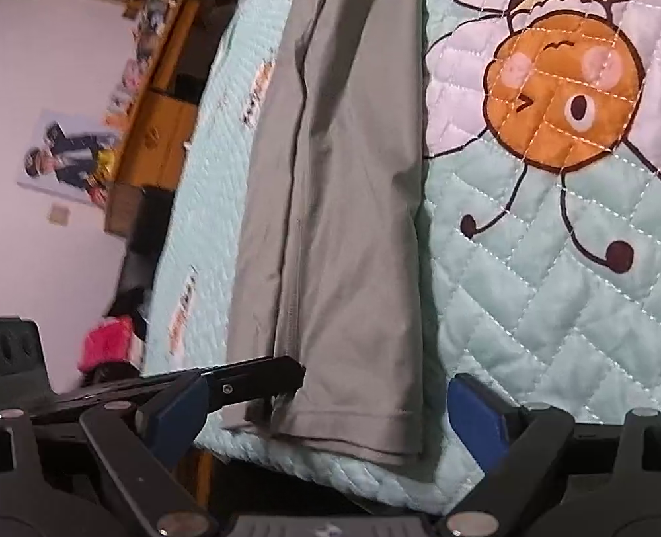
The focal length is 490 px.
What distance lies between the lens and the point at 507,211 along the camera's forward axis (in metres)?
0.166

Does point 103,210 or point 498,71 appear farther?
point 103,210

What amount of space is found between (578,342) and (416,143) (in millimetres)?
130

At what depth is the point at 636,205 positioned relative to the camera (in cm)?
11.7

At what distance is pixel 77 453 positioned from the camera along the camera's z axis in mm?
75

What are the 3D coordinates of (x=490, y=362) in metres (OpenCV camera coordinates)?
(0.054, 0.032, 0.158)

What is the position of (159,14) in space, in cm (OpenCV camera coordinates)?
(-89.6, -132.9, 223.3)

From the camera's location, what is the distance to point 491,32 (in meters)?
0.194

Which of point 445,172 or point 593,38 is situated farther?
point 445,172

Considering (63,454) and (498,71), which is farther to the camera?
(498,71)

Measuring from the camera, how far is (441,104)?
0.721 feet

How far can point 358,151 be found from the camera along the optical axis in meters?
0.278

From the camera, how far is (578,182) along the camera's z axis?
0.138 metres

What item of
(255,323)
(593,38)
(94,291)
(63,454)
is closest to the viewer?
(63,454)

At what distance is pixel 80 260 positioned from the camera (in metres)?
2.070

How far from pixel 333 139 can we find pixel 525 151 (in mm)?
179

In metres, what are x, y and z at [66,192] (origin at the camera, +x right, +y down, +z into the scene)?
(-1.245, -0.359, 2.076)

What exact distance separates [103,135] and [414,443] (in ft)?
7.847

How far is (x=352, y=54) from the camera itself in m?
0.329

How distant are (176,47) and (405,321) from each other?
2.107 m

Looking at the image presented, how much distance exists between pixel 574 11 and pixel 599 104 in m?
0.046

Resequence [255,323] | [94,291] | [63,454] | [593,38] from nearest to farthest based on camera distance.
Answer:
[63,454]
[593,38]
[255,323]
[94,291]

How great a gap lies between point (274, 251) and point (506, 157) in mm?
227
